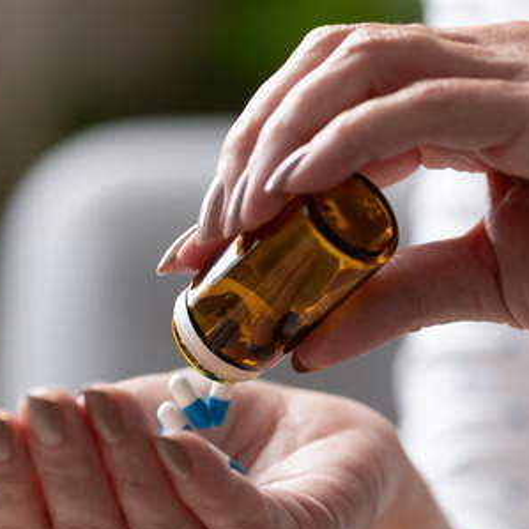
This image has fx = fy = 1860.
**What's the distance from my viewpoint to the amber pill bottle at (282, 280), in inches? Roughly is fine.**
approximately 20 in

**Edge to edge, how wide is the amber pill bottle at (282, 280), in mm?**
approximately 32 mm

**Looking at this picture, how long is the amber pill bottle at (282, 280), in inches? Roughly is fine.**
approximately 3 in

